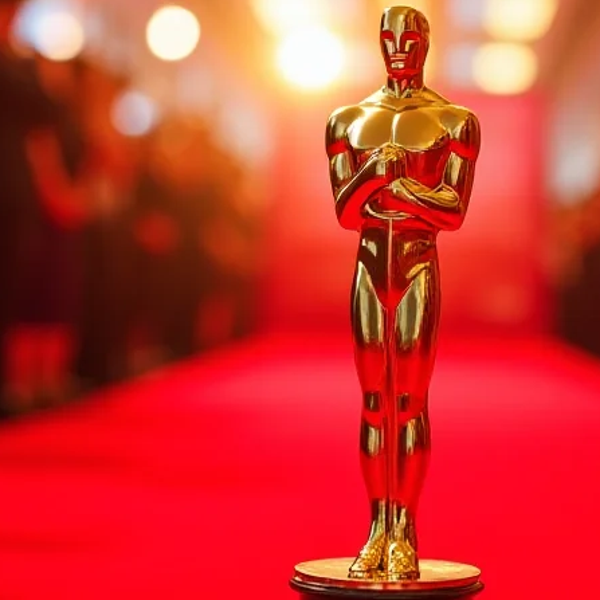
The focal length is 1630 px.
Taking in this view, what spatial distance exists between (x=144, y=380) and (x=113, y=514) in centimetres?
507

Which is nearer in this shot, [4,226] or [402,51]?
[402,51]

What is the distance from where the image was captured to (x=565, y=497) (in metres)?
3.99

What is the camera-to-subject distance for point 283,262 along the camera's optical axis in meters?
12.0

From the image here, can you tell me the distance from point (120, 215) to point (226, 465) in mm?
4933

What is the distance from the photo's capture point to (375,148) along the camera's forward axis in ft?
5.66

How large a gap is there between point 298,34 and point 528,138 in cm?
1239

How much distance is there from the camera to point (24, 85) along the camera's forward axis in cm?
618

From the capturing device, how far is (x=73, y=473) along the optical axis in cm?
444

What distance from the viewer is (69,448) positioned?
5098 millimetres

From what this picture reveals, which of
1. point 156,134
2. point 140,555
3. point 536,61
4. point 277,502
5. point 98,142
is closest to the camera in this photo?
point 140,555

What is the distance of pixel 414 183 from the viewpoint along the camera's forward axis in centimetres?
170

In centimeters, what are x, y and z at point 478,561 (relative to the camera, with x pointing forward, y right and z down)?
(297, 33, 48)

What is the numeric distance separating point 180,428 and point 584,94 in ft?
72.8

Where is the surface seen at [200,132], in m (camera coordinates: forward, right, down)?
(11.49, -0.70, -1.18)

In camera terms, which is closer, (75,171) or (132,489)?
(132,489)

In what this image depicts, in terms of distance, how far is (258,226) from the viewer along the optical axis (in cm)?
1442

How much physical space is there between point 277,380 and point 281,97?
13.6 ft

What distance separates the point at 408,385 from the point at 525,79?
87.5 ft

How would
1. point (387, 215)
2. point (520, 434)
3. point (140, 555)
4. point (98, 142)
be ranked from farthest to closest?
point (98, 142) > point (520, 434) > point (140, 555) > point (387, 215)

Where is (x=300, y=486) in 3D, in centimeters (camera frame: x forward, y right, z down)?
(410, 0, 47)

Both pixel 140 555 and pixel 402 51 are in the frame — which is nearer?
pixel 402 51

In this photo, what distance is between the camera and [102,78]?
8333 millimetres
